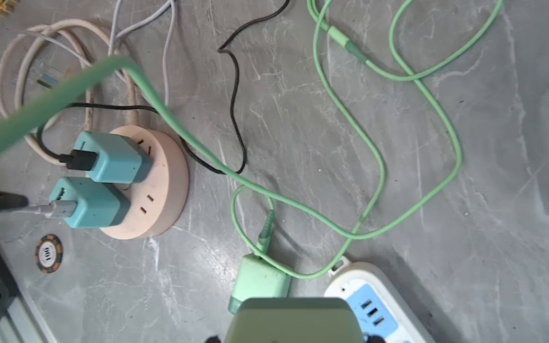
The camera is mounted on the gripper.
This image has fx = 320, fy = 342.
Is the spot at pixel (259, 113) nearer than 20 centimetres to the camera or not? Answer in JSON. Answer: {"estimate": false}
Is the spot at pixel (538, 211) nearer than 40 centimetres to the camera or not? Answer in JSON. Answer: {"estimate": true}
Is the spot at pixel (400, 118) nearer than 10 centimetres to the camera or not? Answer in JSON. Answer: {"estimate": false}
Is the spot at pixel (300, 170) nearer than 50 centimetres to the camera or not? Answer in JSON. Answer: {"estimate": true}
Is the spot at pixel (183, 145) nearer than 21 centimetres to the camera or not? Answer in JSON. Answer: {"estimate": false}
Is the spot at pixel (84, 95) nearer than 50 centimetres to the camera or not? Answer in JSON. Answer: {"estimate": true}
